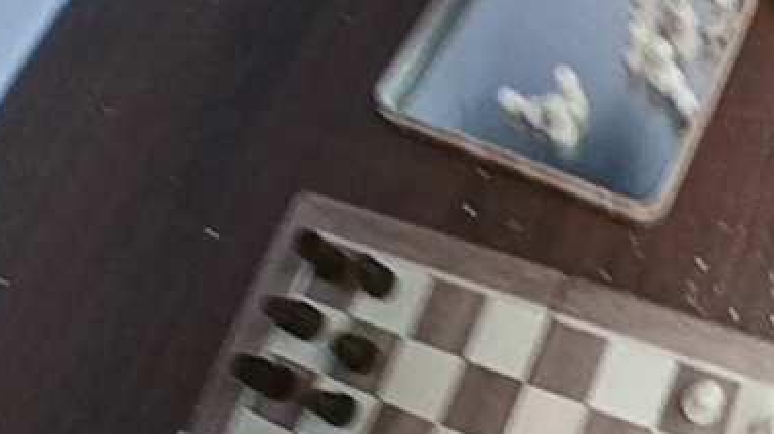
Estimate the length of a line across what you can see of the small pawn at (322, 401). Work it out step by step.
Real size: about 2.4 cm
Edge pixels: (305, 393), (353, 417)
Size in the image = sqrt((353 - 305)^2 + (417 - 393)^2) = 54 px
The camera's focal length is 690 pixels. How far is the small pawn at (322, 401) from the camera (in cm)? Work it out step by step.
Depth = focal length * real size / size in the image = 690 * 2.4 / 54 = 30.7 cm
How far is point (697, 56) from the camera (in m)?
0.357
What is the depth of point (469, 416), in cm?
29.0
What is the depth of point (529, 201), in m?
0.349
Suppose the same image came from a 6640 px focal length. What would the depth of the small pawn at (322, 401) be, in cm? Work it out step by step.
Depth = focal length * real size / size in the image = 6640 * 2.4 / 54 = 295.1 cm
